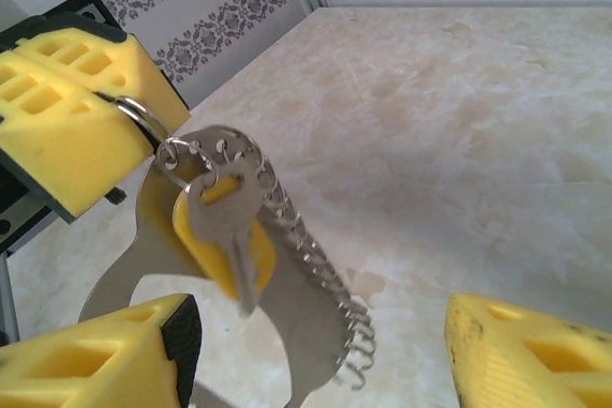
Straight-line range from the fingertips to the key @ (235, 253): 5 cm.
